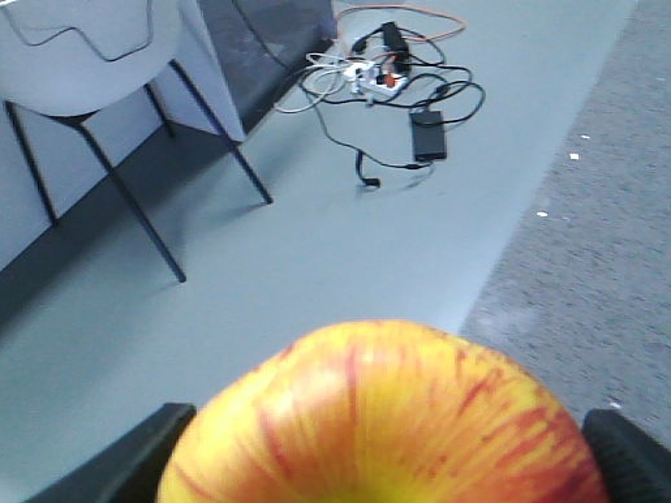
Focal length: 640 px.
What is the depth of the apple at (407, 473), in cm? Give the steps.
Physical size ≈ 6.3 cm
Opposite edges: (164, 473), (598, 473)
Size in the image = 598 - 164 = 434 px
Distance from the camera = focal length * physical size / size in the image = 640 * 6.3 / 434 = 9.3 cm
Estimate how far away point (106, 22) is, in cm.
130.7
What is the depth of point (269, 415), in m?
0.091
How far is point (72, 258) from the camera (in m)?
1.828
